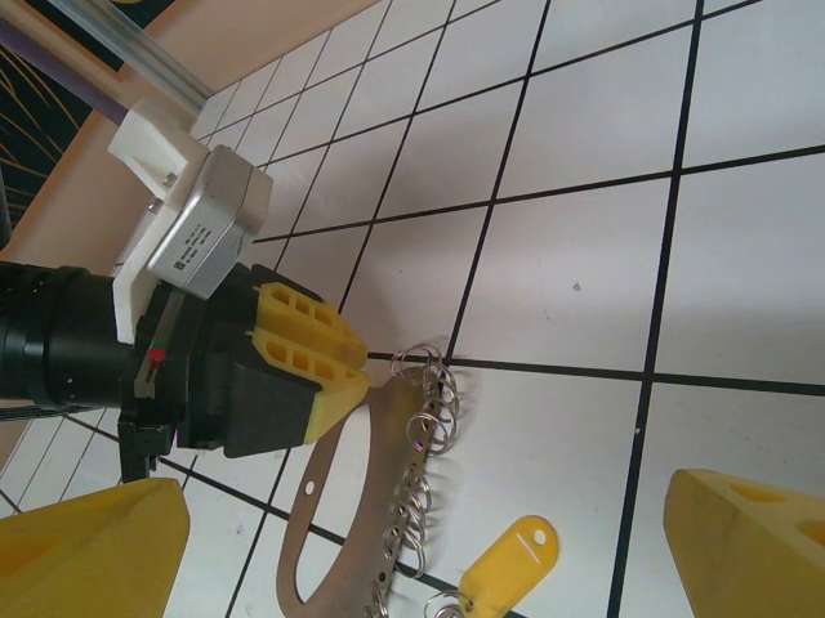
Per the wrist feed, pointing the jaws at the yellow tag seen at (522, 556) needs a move down.
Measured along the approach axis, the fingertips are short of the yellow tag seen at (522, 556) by 6.7 cm.
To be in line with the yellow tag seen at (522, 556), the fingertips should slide 4.1 cm to the right.
